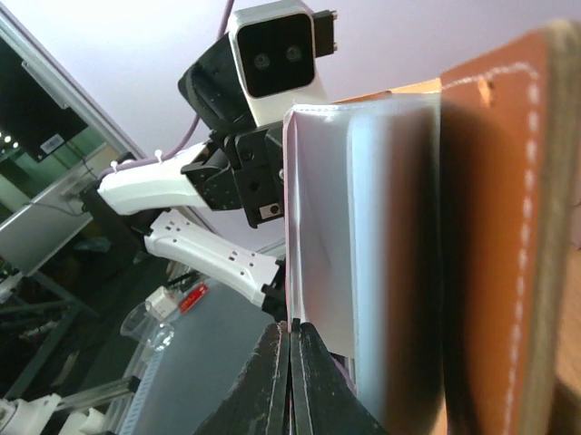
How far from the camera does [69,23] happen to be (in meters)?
0.629

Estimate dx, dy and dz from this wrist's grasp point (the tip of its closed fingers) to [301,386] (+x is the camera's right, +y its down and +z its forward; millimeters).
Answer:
(2, -3, -31)

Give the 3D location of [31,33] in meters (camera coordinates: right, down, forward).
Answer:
(-0.468, -0.332, 0.644)

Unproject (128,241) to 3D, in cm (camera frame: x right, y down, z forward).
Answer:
(-22.5, 3.8, 50.2)

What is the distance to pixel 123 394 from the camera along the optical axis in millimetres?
772

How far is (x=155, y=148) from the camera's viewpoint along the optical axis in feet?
2.488

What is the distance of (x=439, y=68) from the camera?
618mm

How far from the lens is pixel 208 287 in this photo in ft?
3.037

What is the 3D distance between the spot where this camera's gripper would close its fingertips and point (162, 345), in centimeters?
84.2

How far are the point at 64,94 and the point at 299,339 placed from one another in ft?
2.651

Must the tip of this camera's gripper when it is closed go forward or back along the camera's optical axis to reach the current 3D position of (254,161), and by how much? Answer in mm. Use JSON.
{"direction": "forward", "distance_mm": 126}

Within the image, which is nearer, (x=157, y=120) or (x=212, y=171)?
(x=212, y=171)

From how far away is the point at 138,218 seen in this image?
49.6 centimetres

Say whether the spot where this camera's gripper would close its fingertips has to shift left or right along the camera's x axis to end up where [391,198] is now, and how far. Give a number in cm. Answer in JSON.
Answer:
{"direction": "right", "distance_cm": 2.1}

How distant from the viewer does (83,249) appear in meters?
4.158

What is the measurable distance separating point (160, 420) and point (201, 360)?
0.409ft

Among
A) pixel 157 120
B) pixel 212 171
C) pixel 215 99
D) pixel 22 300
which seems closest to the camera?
pixel 215 99

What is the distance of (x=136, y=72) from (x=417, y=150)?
71.7 centimetres

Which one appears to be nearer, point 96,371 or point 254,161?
point 254,161

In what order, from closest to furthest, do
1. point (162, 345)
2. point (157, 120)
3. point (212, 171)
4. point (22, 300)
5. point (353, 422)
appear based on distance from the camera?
point (353, 422) → point (212, 171) → point (157, 120) → point (162, 345) → point (22, 300)

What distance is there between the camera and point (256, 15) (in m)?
0.185

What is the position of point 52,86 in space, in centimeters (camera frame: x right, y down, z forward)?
(-46.4, -25.3, 69.5)

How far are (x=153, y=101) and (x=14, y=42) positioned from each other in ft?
0.863

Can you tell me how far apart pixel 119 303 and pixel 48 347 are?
76.5 cm

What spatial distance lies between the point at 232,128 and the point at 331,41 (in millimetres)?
118

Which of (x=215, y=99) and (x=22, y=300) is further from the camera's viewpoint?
(x=22, y=300)

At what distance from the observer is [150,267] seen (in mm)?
3462
